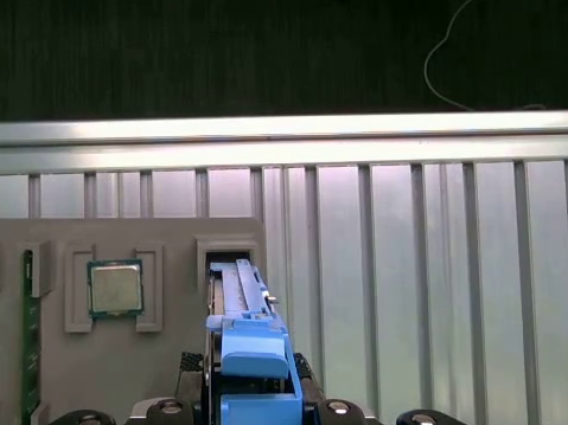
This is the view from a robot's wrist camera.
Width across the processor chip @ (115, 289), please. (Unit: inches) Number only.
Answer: 1.4
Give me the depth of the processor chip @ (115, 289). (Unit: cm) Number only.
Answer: 31.0
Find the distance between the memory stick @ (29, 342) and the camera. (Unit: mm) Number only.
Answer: 301
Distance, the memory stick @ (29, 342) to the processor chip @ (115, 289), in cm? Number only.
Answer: 6.4
